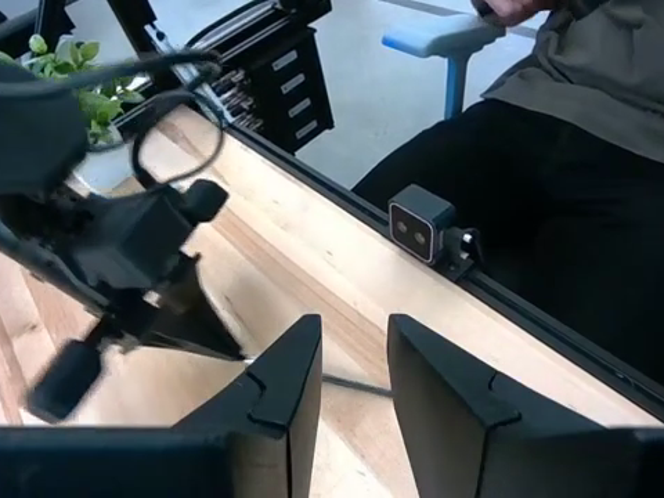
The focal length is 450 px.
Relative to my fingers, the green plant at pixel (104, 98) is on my left.
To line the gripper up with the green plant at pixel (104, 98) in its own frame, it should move 21.7 cm to the left and 4.9 cm up.
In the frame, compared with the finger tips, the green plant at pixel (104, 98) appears higher.
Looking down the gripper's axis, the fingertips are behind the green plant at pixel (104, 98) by 36.3 cm.
